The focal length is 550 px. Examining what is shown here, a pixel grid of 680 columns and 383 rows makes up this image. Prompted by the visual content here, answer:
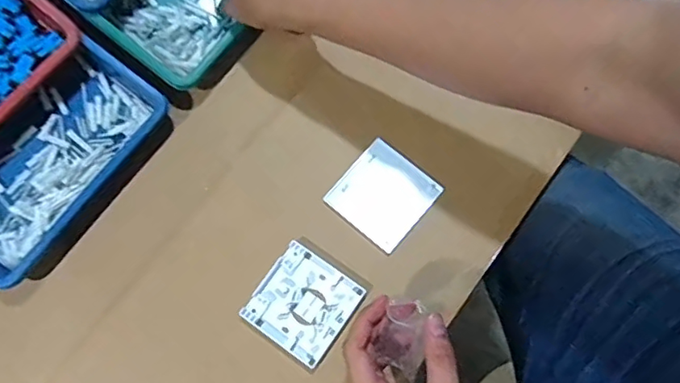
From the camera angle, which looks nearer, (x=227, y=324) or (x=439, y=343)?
(x=439, y=343)

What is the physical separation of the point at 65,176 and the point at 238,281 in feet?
0.660

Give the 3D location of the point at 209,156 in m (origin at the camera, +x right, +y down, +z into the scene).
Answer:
(-0.131, -0.035, 0.553)

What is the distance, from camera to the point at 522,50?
37.1 cm

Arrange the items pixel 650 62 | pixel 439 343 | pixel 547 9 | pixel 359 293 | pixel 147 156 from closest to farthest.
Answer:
1. pixel 650 62
2. pixel 547 9
3. pixel 439 343
4. pixel 359 293
5. pixel 147 156

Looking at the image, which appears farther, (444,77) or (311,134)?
(311,134)

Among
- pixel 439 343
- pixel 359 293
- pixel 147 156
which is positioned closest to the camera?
pixel 439 343

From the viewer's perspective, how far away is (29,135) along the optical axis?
0.557 metres

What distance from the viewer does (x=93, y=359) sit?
539mm

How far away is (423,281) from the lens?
0.522m

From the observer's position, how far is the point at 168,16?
588 mm

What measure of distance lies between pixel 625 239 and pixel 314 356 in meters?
0.317

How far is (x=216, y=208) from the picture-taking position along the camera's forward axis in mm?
563

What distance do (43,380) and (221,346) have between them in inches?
6.55

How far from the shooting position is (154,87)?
0.557m

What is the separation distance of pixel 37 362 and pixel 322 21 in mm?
418

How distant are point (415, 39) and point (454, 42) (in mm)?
34

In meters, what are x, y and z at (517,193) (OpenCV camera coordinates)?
(0.176, 0.002, 0.542)

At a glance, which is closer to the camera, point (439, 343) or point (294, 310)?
point (439, 343)

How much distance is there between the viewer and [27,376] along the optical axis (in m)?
0.525

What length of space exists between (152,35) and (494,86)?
1.206 feet

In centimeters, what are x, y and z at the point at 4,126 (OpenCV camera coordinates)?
(-33.5, -6.4, 55.3)

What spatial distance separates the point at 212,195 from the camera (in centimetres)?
56.1
